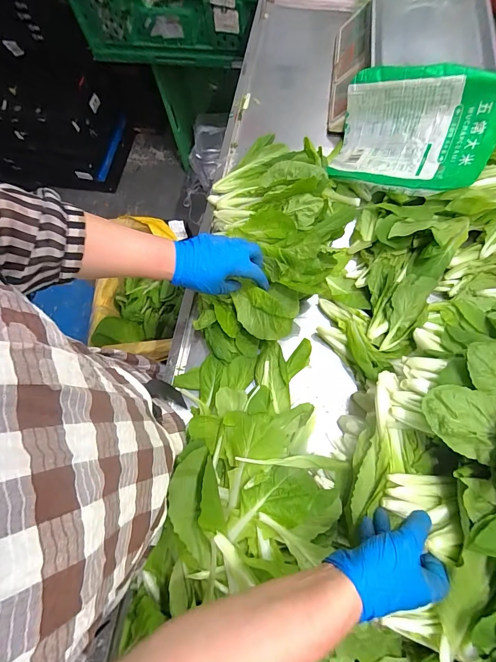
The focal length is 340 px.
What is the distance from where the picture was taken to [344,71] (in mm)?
775

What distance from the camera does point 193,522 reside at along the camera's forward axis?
1.434 feet

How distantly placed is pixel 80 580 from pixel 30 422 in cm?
10.4

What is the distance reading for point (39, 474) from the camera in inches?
8.45

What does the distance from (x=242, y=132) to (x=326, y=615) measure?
92.7 cm

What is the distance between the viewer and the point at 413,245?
23.14 inches

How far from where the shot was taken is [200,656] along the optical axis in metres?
0.270

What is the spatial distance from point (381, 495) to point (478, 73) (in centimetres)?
69.8

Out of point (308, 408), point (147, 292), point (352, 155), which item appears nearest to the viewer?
point (308, 408)

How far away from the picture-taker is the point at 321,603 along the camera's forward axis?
0.284m

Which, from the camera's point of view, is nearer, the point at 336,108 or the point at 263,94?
the point at 336,108

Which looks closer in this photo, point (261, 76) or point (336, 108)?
point (336, 108)

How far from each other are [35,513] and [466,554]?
39.3 cm

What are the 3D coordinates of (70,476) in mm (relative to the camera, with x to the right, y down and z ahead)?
(-121, 99, 234)

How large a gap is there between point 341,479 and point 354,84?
2.358ft

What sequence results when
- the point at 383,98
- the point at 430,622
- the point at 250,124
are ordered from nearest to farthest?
the point at 430,622 → the point at 383,98 → the point at 250,124

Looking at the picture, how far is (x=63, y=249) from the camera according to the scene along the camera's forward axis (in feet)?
1.268

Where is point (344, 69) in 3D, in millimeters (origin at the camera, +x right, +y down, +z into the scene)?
(225, -607, 780)

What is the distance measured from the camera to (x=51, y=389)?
0.794 ft

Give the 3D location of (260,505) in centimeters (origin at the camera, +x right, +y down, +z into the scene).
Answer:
(1.8, 23.2, 45.0)

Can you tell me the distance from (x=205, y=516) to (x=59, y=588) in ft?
0.803

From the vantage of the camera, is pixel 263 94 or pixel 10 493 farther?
pixel 263 94

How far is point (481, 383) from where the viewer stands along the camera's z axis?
1.231 ft
